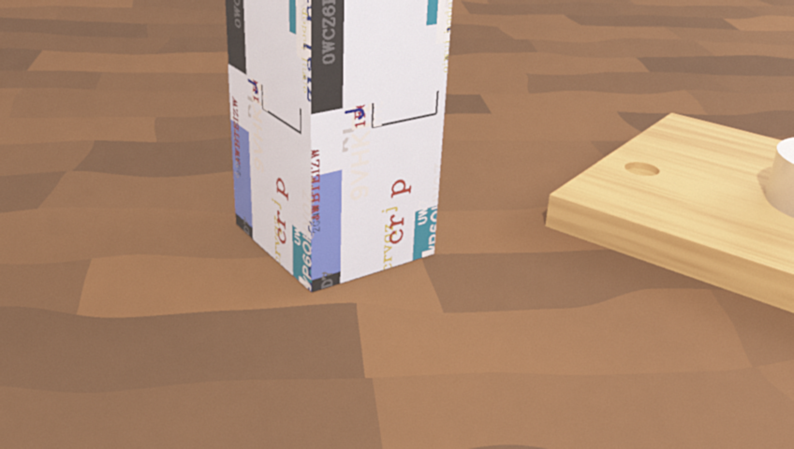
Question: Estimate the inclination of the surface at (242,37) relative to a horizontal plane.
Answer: 90 degrees

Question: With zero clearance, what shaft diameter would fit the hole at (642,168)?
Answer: 1.5 cm

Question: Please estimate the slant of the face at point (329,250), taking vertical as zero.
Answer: 0 degrees

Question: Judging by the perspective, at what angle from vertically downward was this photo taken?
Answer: 63 degrees

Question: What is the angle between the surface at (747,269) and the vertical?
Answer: 0 degrees

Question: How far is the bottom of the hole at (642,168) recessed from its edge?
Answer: 0.3 cm

